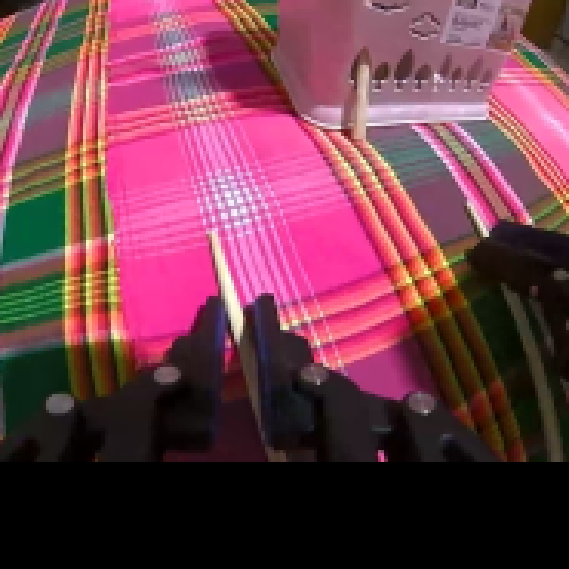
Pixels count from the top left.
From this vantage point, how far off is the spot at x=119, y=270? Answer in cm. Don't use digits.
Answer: Thirteen centimetres
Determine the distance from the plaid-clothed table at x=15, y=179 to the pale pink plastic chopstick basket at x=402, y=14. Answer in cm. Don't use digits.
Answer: Twenty-two centimetres
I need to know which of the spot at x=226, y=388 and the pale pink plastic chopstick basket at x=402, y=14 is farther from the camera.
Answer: The pale pink plastic chopstick basket at x=402, y=14
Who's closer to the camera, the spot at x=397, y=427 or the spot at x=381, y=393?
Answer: The spot at x=397, y=427
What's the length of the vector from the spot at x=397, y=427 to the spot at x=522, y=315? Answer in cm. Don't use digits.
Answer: Eleven centimetres
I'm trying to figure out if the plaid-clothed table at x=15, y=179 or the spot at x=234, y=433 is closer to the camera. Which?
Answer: The spot at x=234, y=433
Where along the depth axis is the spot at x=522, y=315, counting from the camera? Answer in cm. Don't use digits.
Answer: Thirteen centimetres
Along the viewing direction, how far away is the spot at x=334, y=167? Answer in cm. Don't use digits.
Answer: Seventeen centimetres
